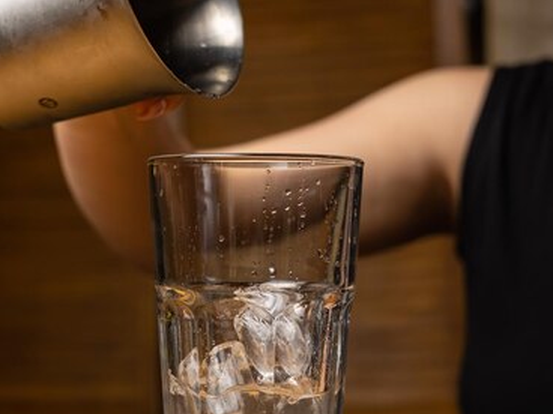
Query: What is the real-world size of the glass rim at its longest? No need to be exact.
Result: about 7cm
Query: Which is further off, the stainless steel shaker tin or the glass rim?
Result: the stainless steel shaker tin
